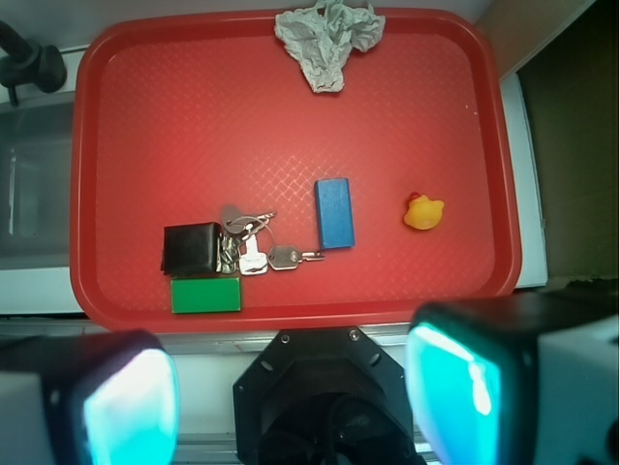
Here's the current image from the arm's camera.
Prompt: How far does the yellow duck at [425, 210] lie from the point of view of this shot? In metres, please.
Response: 0.278

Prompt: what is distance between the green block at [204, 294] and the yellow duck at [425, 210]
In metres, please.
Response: 0.207

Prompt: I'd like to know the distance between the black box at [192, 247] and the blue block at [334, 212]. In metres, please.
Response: 0.128

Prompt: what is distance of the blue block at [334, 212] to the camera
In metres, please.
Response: 0.285

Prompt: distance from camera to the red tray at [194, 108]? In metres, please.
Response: 0.305

